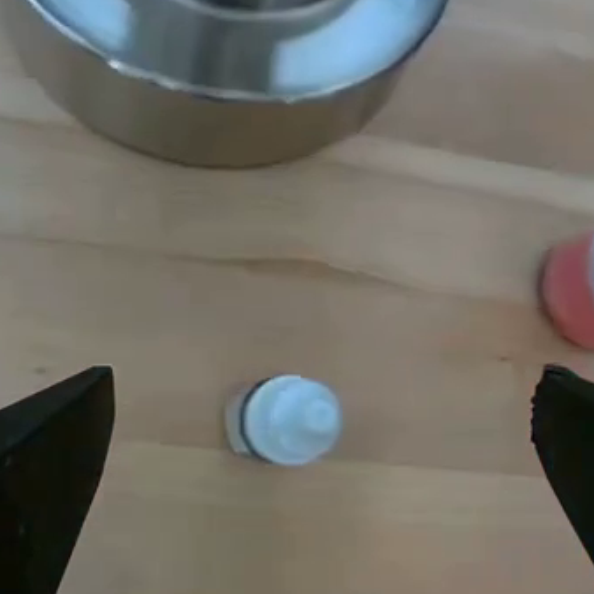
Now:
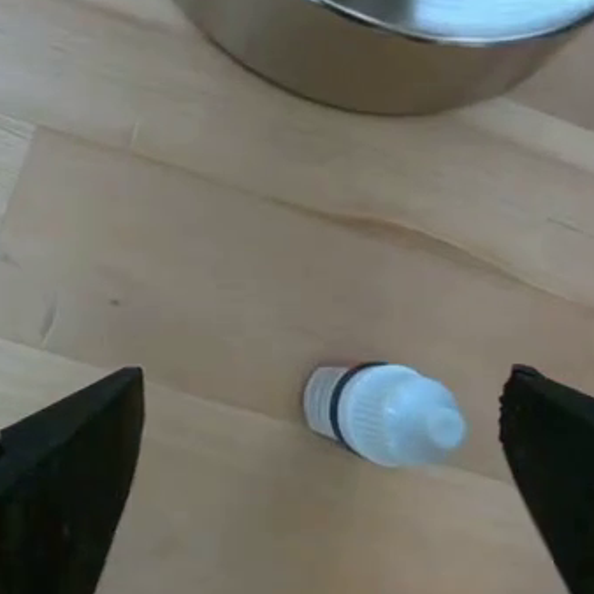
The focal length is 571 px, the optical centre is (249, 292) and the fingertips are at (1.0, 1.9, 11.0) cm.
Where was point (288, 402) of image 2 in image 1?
[215, 431]
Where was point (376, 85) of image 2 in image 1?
[248, 145]
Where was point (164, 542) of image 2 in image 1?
[119, 576]
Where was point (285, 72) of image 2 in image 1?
[165, 147]
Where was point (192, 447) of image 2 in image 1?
[133, 488]
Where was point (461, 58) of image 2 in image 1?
[314, 110]
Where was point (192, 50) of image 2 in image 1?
[79, 140]
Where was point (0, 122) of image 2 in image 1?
out of view
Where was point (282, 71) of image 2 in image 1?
[161, 147]
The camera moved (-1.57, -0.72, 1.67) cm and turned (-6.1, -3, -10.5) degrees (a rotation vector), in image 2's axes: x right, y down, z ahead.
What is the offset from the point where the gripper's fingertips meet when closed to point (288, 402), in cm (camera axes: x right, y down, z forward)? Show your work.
In image 1: (215, 431)
Lens distortion: small
Corrected for the turn = (215, 431) rotated by (6.1, 3, 10.5) degrees = (226, 362)
Shift in x = 226 − 288 = -62 px
Pixels from centre = 226 − 249 = -23 px
Depth = (focal length × move right − pixels from centre × move ahead) ÷ shift = (571 × (-1.57) − (-23) × 1.67) ÷ (-62) = (-896.47 − (-38.41)) ÷ (-62) = -858.06 ÷ (-62) = 13.8 cm
Right of the camera = (x − centre x) × depth ÷ focal length = (288 − 249) × 13.8 ÷ 571 = 0.9 cm
Down from the camera = (y − centre y) × depth ÷ focal length = (402 − 292) × 13.8 ÷ 571 = 2.7 cm
Offset = (right, down, depth) − fingertips = (0.9, 2.7, 13.8) − (1.0, 1.9, 11.0) = (-0.1, 0.8, 2.8) cm
If I closed now, would that point be between the fingertips? no
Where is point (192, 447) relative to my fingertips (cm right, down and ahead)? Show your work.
In image 1: (133, 488)
Lens distortion: small
Corrected for the turn = (133, 488) rotated by (6.1, 3, 10.5) degrees = (140, 400)
Shift in x = 140 − 192 = -52 px
Pixels from centre = 140 − 249 = -109 px
Depth = (focal length × move right − pixels from centre × move ahead) ÷ shift = (571 × (-1.57) − (-109) × 1.67) ÷ (-52) = (-896.47 − (-182.03)) ÷ (-52) = -714.44 ÷ (-52) = 13.7 cm
Right of the camera = (x − centre x) × depth ÷ focal length = (192 − 249) × 13.7 ÷ 571 = -1.4 cm
Down from the camera = (y − centre y) × depth ÷ focal length = (447 − 292) × 13.7 ÷ 571 = 3.7 cm
Offset = (right, down, depth) − fingertips = (-1.4, 3.7, 13.7) − (1.0, 1.9, 11.0) = (-2.4, 1.8, 2.7) cm
If I closed now, would that point be between the fingertips? no
